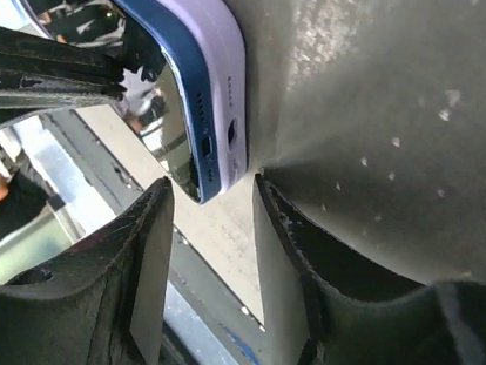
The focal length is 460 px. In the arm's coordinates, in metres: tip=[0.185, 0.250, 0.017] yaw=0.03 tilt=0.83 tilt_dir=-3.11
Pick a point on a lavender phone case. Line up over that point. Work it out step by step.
Lavender phone case: at (196, 6)
Where the gripper would land: (214, 187)
Offset right in the picture ≈ -0.009 m
Offset up in the picture ≈ 0.064 m
Picture right, in the arm's axes = (cos(yaw), sin(yaw)) = (cos(0.03), sin(0.03)) = (1.000, 0.030)
Picture up, in the arm's axes = (-sin(yaw), cos(yaw)) = (-0.030, 1.000)
Move = offset right * picture right + offset up * picture up = -0.009 * (1.000, 0.030) + 0.064 * (-0.030, 1.000) = (-0.011, 0.064) m
Goal = tip + move = (0.185, 0.250) + (-0.011, 0.064) = (0.174, 0.314) m
Distance to move = sqrt((-0.011)^2 + 0.064^2) = 0.065 m
Lined up to begin with (within 0.02 m)? 0.065 >= 0.02, so no
